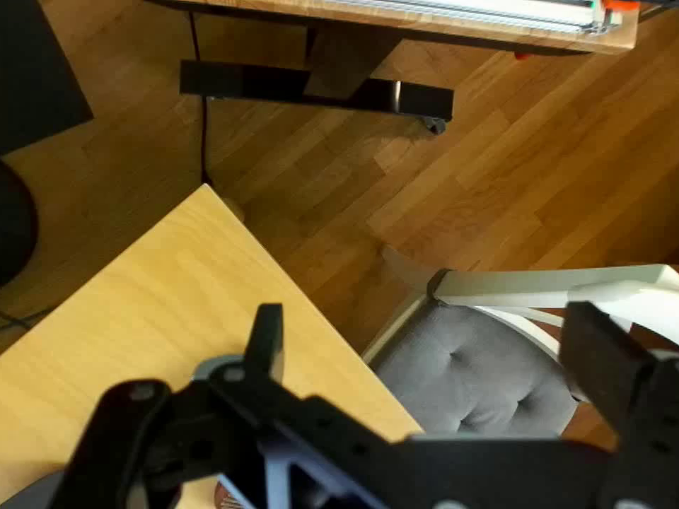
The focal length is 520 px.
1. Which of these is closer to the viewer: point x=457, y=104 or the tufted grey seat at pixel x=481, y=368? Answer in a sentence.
In this photo, of point x=457, y=104 and the tufted grey seat at pixel x=481, y=368, the one closer to the camera is the tufted grey seat at pixel x=481, y=368.
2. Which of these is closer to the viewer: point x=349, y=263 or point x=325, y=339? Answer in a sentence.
In this photo, of point x=349, y=263 and point x=325, y=339, the one closer to the camera is point x=325, y=339.
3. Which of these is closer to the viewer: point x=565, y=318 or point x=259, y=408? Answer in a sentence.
In this photo, of point x=565, y=318 and point x=259, y=408, the one closer to the camera is point x=259, y=408.
